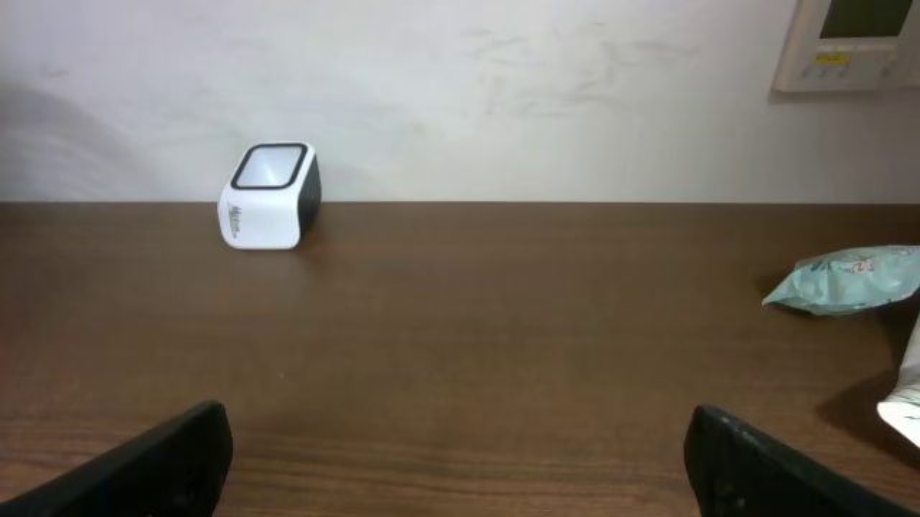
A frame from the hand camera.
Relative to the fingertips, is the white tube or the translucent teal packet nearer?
the white tube

